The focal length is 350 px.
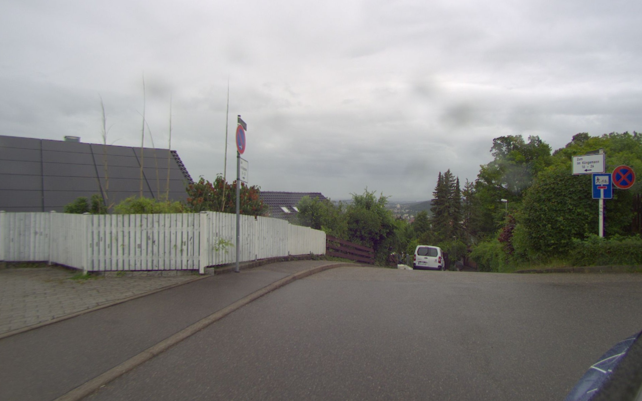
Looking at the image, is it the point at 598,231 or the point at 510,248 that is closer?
the point at 598,231

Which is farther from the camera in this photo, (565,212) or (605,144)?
(605,144)

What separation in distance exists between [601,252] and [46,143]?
1923cm

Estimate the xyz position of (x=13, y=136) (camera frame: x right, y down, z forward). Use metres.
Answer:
(-12.24, -2.45, 13.93)

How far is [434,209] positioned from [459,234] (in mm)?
6813

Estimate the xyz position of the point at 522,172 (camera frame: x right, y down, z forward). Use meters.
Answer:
(45.48, -6.13, 80.21)

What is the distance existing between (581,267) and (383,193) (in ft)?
46.3

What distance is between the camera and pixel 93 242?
6371mm

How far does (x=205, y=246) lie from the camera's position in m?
6.47

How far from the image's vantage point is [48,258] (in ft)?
24.3

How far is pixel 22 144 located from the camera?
13667mm

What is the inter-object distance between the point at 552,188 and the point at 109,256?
1135 cm

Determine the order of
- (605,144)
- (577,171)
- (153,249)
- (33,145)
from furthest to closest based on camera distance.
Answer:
(605,144) → (33,145) → (577,171) → (153,249)

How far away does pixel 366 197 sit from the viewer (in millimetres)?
21937

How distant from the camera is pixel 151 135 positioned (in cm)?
651

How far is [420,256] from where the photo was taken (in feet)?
74.9

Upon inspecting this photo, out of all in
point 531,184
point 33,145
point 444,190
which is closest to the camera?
point 531,184

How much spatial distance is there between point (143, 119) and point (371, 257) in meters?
15.7

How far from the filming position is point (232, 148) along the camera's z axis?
7123mm

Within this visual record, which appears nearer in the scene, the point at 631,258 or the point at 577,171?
the point at 631,258

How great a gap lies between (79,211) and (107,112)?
92.2 inches

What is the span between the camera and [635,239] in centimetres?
837

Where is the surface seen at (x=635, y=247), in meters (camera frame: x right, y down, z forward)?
(7.16, 1.03, 8.17)
